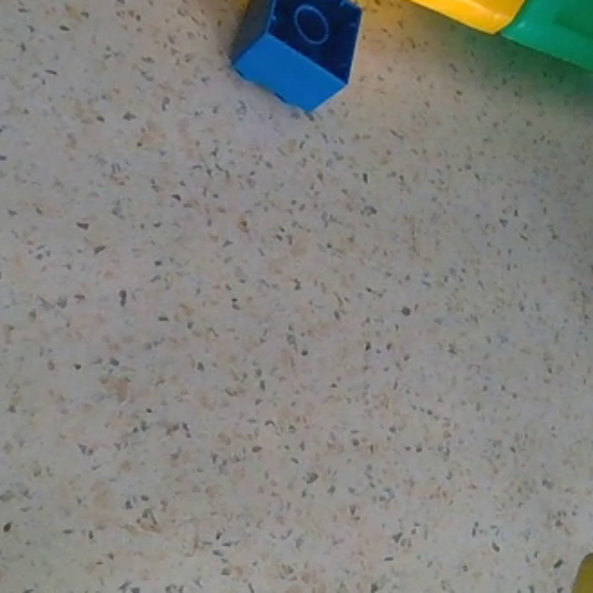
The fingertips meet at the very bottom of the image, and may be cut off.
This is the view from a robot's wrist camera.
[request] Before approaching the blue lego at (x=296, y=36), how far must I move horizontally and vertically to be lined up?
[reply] Right 2.2 cm, then up 5.5 cm.
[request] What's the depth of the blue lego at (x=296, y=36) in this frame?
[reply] 21.2 cm.
